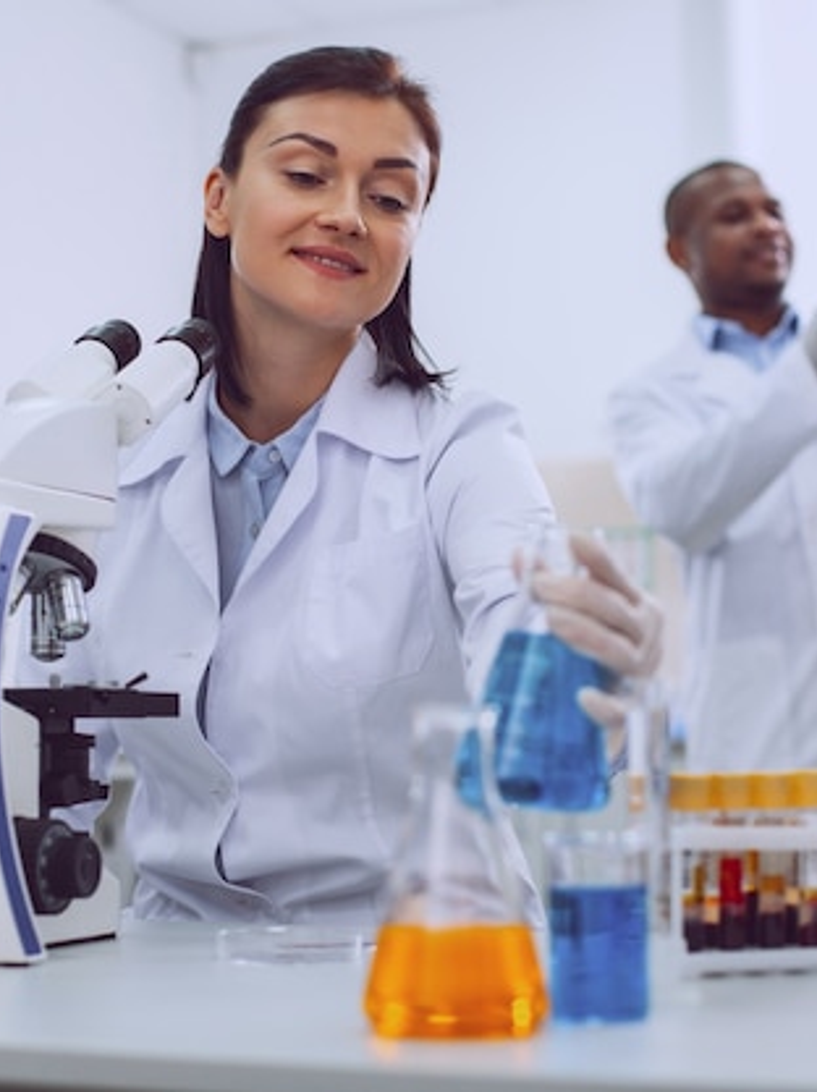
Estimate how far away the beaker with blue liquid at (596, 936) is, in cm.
101.5
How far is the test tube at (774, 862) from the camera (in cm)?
119.8
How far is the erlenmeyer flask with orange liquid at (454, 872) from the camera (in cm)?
97.8
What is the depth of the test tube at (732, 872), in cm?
119.1
